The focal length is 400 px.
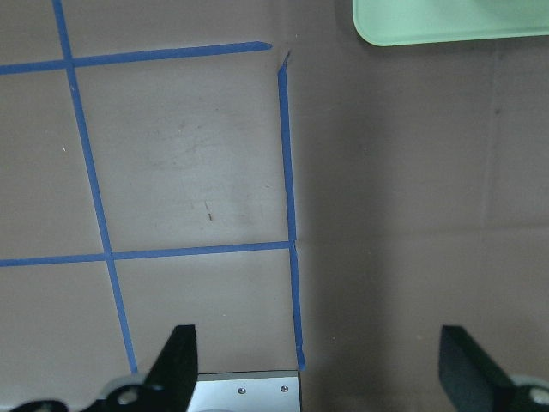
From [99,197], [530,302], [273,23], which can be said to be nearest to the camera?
[273,23]

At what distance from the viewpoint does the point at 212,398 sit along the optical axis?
0.580 meters

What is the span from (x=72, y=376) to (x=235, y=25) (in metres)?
0.540

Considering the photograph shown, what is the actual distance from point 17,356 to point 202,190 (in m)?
0.381

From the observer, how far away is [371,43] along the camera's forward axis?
444 millimetres

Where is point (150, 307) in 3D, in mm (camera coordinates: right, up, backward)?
(-181, -141, -552)

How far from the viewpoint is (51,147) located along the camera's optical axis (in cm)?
48.6

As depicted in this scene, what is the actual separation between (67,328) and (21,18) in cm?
40.1

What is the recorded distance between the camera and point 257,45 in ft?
1.470

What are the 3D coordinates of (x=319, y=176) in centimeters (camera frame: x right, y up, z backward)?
(4.7, 3.6, -49.3)

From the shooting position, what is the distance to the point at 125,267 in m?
0.534

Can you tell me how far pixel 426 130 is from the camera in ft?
1.554

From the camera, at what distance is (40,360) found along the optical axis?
58.2 cm

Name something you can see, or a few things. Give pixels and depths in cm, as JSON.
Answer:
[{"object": "tray", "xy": [446, 21], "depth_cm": 43.8}]

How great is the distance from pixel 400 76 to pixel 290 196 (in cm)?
18.9

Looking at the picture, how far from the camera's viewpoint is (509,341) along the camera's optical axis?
559mm

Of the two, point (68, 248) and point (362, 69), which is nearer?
point (362, 69)

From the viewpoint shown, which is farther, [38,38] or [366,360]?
[366,360]
